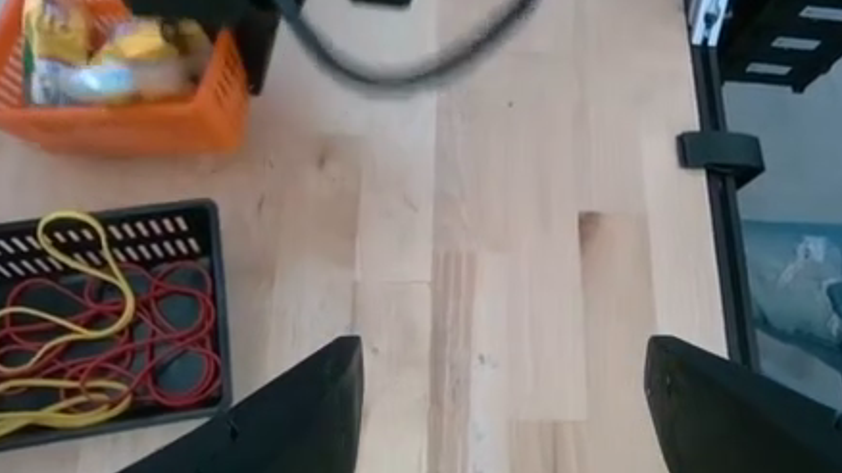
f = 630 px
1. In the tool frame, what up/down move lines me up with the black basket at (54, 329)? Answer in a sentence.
The TCP, moving up or down in the gripper's own frame to center on the black basket at (54, 329), needs to go 105 mm down.
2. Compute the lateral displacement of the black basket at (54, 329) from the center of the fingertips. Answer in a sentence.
To be in line with the black basket at (54, 329), the fingertips should slide 229 mm to the left.
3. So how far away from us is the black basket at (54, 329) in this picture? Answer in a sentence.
From where the picture was taken, the black basket at (54, 329) is about 345 mm away.
